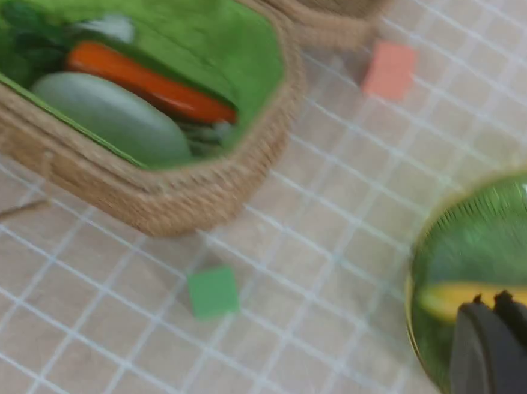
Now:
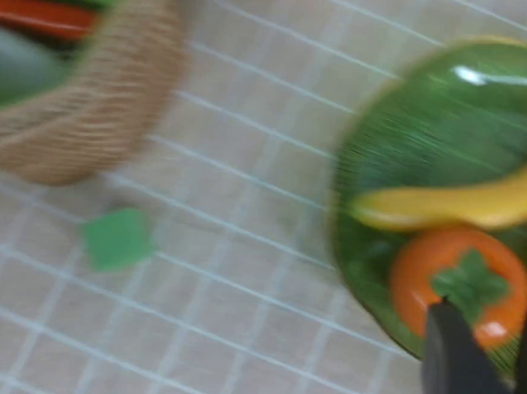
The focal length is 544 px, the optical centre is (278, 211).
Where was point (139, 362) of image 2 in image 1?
out of view
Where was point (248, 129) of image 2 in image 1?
[330, 211]
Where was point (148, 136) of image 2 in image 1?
[245, 206]
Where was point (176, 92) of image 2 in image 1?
[271, 171]
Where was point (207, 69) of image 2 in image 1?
[299, 156]
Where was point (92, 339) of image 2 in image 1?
[172, 382]
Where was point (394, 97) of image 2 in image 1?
[462, 203]
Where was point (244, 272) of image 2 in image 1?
[315, 338]
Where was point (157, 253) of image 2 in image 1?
[242, 311]
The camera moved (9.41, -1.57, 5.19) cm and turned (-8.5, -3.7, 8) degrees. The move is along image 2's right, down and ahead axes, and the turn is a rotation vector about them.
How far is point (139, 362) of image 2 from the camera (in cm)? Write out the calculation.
Match in image 1: out of view, so can't triangulate
Estimated depth ≈ 39.1 cm
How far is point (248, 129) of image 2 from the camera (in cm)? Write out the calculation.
Match in image 1: (330, 211)
Lens distortion: small
Without the rotation = (330, 211) rotated by (8.5, 3.7, -8) degrees = (360, 120)
Shift in x = 360 - 248 = 112 px
Pixels from centre = 360 - 278 = 82 px
Depth = (focal length × move right - pixels from centre × move ahead) / shift = (544 × 9.41 - 82 × 5.19) / 112 = (5119.04 - 425.58) / 112 = 4693.46 / 112 = 41.9 cm
